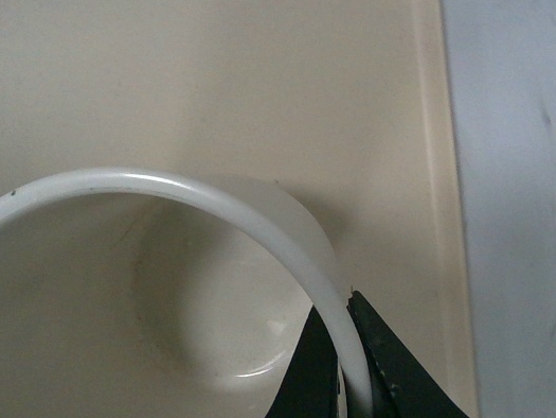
Any idea how far pixel (390, 365) is from pixel (526, 348) (centimetres)? Round it. Answer in JSON. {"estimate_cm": 20}
Estimate the distance between the camera and pixel (302, 274). I need it in centimetres. Round it. Answer in JSON. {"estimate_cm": 7}
Estimate depth: pixel (185, 291). I need it in centimetres. Round it. Answer in JSON. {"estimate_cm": 16}
What's the distance between pixel (532, 186) and pixel (185, 291) (centimetres)? Round it. Answer in JSON. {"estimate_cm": 19}
